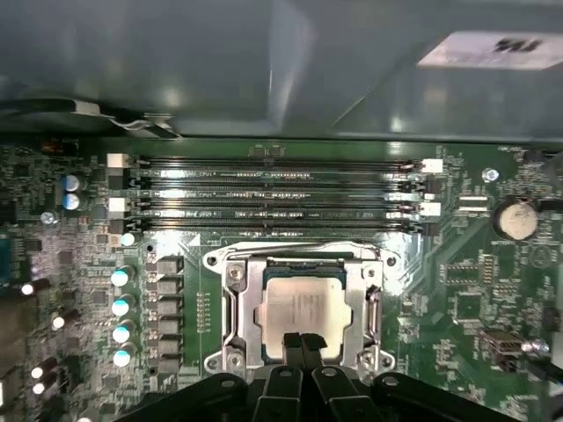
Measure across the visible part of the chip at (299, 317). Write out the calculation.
Physical size ≈ 4.8 cm
Edge pixels: (259, 317), (351, 317)
Size in pixels = 351 - 259 = 92 px
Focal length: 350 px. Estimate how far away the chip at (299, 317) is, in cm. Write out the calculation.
Distance from the camera = focal length · physical size / size in pixels = 350 · 4.8 / 92 = 18.3 cm
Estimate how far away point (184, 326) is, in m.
0.183
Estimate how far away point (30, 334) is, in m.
0.179
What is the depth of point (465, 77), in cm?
8.6
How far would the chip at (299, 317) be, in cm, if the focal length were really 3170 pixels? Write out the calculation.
Distance from the camera = focal length · physical size / size in pixels = 3170 · 4.8 / 92 = 165.4 cm
